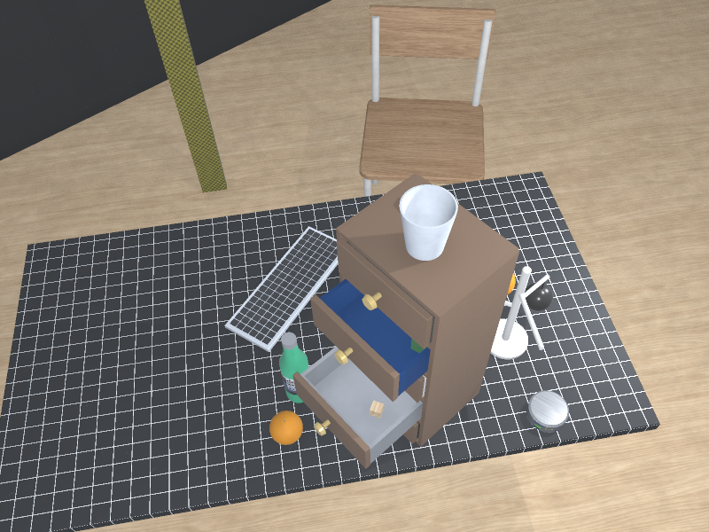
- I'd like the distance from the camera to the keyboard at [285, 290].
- ~5.4 feet
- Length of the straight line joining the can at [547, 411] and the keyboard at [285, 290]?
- ~2.2 feet
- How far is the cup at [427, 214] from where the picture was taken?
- ~3.5 feet
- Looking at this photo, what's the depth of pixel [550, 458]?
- ~7.1 feet
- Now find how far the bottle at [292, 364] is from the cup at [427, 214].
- ~1.6 feet
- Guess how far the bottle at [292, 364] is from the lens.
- ~4.4 feet
